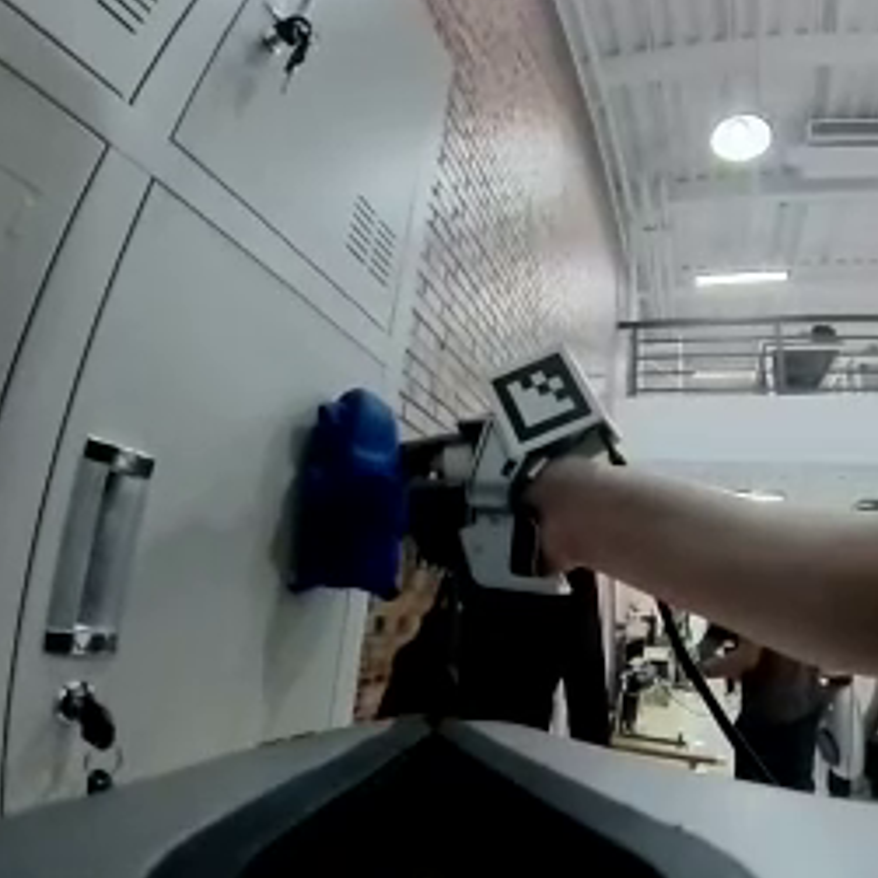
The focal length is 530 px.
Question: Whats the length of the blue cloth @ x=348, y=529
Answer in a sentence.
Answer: Measured end to end, the blue cloth @ x=348, y=529 is approximately 146mm.

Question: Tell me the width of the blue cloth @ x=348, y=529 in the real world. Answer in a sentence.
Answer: The true width of the blue cloth @ x=348, y=529 is 75mm.

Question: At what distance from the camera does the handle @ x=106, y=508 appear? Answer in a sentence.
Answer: The depth at the handle @ x=106, y=508 is 240mm.

